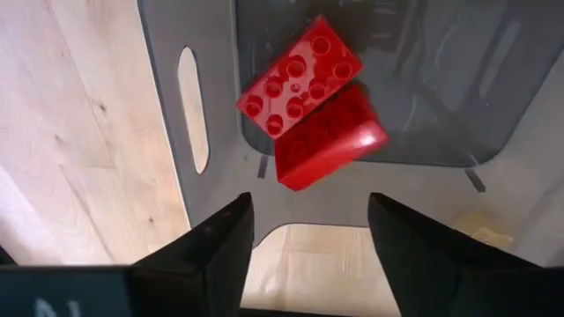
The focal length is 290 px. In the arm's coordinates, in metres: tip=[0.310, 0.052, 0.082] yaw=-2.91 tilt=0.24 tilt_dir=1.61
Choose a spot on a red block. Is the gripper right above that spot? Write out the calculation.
Red block: at (314, 70)
Going straight down, the gripper lands at: (308, 138)
Offset right in the image ≈ 0.001 m
Offset up in the image ≈ 0.037 m
Image right, in the arm's axes = (cos(yaw), sin(yaw)) = (cos(-2.91), sin(-2.91)) = (-0.973, -0.230)
Image up, in the arm's axes = (-sin(yaw), cos(yaw)) = (0.230, -0.973)
Move = offset right · image right + offset up · image up = 0.001 · (-0.973, -0.230) + 0.037 · (0.230, -0.973) = (0.008, -0.036) m
New position = tip + move = (0.310, 0.052) + (0.008, -0.036) = (0.318, 0.016) m
Distance to move = √(0.008² + (-0.036)²) = 0.037 m
Lined up (within 0.02 m)? 0.037 ≥ 0.02, so no
